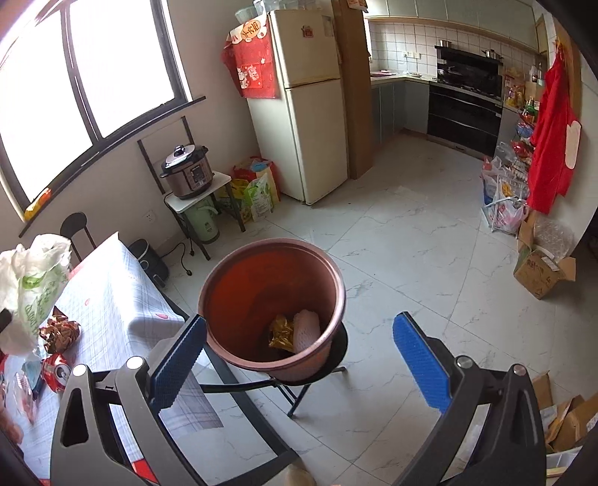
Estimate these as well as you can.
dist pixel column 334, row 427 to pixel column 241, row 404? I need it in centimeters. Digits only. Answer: 41.3
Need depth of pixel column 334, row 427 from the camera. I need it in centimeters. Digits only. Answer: 72.0
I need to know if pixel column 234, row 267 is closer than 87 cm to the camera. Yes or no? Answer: Yes
